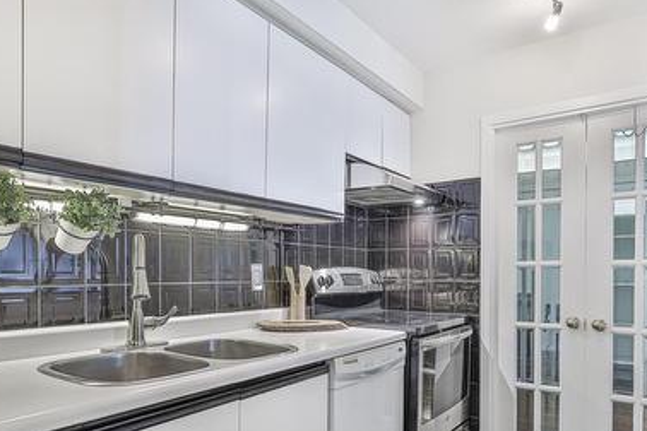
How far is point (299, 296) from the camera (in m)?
2.551
